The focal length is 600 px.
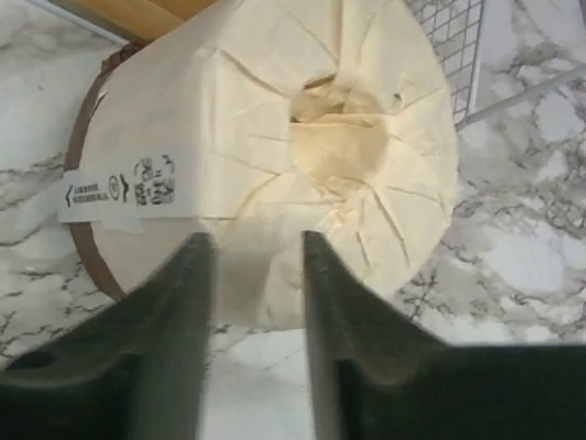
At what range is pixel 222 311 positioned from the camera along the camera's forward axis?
0.156m

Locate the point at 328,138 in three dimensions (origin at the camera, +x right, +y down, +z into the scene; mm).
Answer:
(11, -24, 177)

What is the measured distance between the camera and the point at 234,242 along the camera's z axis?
149 mm

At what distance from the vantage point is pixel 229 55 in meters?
0.145

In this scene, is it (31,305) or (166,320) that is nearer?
(166,320)

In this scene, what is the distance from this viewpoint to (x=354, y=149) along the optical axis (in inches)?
6.89

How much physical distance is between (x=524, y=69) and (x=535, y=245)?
5.30 inches

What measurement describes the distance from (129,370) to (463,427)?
0.157 ft

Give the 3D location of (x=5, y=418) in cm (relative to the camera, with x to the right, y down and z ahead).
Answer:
(-2.1, 1.5, 4.5)

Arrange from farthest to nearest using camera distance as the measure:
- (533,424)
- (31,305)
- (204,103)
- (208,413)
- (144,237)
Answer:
(208,413) > (31,305) > (144,237) > (204,103) > (533,424)

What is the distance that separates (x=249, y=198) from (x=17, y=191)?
13.6 cm

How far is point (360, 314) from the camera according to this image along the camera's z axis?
0.093 m

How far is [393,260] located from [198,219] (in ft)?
0.202

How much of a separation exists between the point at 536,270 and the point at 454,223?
7.7cm

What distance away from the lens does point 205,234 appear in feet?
0.468

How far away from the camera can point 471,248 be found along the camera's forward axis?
373 millimetres

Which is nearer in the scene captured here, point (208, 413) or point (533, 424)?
point (533, 424)

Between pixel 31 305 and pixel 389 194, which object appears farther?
pixel 31 305

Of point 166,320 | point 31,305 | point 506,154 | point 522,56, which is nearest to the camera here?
point 166,320

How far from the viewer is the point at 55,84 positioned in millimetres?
255

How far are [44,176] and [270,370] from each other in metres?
0.135

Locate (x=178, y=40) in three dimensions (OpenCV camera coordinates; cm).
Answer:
(-3.2, -5.1, 16.4)

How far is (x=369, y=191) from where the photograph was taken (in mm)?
170
